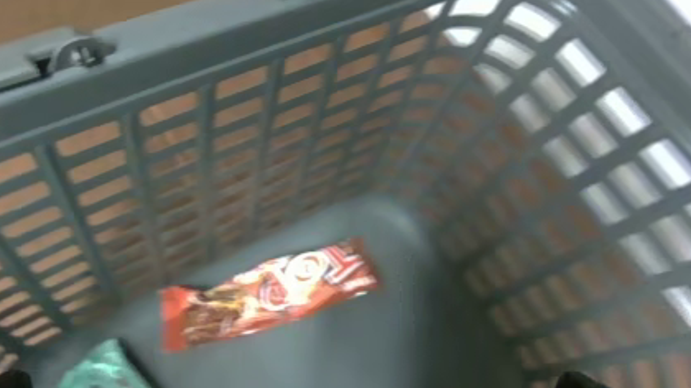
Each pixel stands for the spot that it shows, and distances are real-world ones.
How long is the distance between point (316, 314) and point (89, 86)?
10.72 inches

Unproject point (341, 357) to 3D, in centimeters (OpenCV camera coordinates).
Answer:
(-0.4, 12.4, 40.4)

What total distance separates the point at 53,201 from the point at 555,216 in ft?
0.95

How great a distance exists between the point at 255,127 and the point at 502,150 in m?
0.17

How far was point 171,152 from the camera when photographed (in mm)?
254

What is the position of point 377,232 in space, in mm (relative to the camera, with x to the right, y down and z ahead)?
(26, 33, 459)

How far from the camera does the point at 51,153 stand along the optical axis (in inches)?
8.06

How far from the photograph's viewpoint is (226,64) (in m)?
0.22

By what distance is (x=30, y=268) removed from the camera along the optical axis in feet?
0.86

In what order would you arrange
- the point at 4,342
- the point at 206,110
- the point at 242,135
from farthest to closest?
the point at 4,342 > the point at 242,135 > the point at 206,110

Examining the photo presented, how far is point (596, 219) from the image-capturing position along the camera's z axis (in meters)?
0.33

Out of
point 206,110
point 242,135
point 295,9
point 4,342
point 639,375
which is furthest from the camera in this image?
point 639,375

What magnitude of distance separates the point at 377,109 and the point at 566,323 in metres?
0.19

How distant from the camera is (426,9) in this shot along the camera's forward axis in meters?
0.27

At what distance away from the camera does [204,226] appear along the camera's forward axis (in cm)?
34.2

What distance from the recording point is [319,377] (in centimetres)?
39.4

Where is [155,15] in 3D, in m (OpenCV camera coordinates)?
(-0.072, -0.067, 0.197)

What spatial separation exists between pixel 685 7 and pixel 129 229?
0.44m

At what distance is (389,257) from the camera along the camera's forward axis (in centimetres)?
45.2

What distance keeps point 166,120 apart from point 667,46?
0.741ft

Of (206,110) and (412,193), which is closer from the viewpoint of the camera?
(206,110)

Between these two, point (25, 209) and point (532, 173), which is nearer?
point (25, 209)

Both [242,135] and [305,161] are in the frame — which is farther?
[305,161]
